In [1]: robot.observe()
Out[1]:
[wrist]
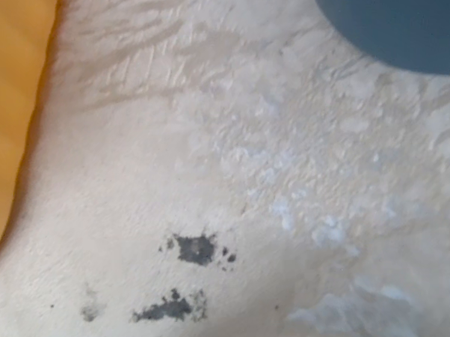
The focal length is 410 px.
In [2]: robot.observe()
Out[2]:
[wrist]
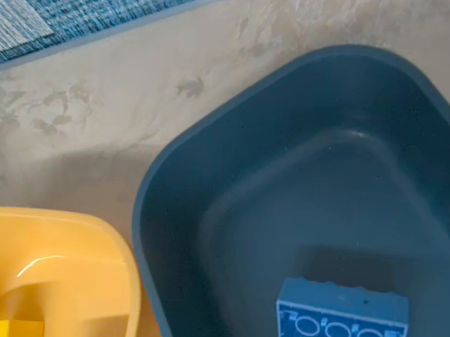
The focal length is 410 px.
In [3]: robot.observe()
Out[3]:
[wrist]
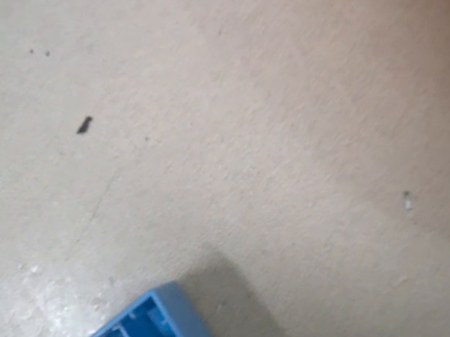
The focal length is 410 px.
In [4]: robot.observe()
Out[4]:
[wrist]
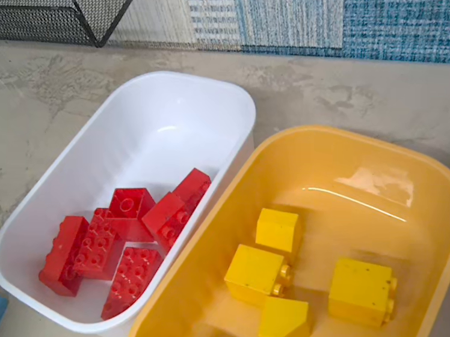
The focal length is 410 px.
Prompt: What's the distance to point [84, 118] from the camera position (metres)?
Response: 0.529

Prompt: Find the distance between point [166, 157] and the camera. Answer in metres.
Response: 0.448

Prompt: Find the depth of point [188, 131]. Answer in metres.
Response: 0.454

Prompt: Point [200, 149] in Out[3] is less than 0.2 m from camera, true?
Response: yes

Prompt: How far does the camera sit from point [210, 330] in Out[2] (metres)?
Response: 0.225

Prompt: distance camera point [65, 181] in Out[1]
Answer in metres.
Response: 0.140

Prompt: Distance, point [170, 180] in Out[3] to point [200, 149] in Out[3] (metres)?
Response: 0.012

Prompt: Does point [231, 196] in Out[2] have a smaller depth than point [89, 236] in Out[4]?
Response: yes

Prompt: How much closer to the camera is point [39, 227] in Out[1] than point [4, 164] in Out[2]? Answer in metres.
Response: 0.223

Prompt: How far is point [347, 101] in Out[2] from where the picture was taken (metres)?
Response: 0.240

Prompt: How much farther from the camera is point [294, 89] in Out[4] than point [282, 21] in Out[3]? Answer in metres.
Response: 0.349

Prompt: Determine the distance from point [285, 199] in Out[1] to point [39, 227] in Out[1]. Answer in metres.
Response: 0.084

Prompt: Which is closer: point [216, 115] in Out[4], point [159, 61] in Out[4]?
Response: point [216, 115] in Out[4]

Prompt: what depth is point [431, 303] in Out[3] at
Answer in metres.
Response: 0.104

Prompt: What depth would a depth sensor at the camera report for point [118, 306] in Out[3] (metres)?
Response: 0.116

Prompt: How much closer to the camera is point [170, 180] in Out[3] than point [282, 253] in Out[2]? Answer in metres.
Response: 0.128

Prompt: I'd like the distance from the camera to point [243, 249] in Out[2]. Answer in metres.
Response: 0.256

